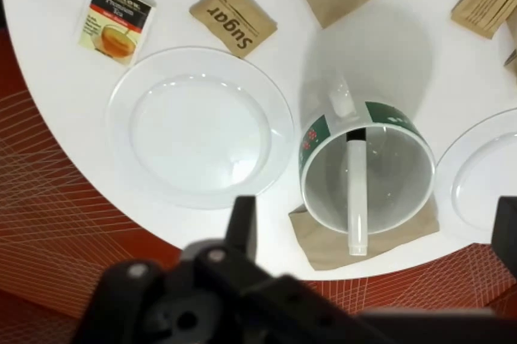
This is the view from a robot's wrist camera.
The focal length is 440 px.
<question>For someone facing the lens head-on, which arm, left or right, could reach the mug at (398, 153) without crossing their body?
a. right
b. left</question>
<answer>b</answer>
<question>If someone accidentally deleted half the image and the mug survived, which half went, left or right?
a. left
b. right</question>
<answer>a</answer>
